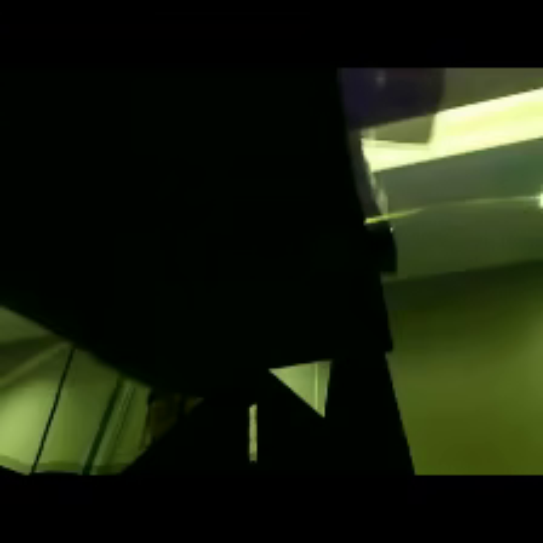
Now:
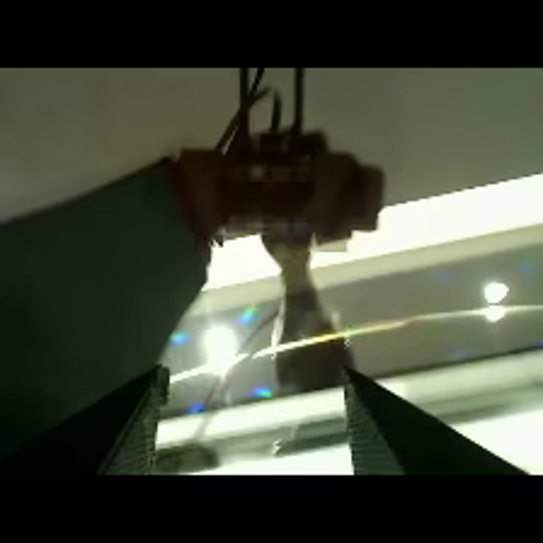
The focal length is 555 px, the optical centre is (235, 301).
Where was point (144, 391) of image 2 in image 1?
on the gripper
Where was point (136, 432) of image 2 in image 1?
on the gripper
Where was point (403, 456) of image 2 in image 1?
on the gripper
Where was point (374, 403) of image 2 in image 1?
on the gripper
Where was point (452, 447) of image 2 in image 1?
on the gripper
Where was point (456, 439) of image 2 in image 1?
on the gripper
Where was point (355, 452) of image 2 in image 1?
on the gripper
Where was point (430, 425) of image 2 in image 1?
on the gripper
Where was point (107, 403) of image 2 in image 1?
on the gripper
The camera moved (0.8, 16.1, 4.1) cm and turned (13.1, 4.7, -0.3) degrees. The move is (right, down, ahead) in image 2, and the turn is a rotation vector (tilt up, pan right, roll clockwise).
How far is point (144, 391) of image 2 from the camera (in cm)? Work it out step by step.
Match in image 1: it moves with the camera, so can't triangulate
Depth ≈ 14.3 cm
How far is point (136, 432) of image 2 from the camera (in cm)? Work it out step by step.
Match in image 1: it moves with the camera, so can't triangulate
Depth ≈ 13.7 cm
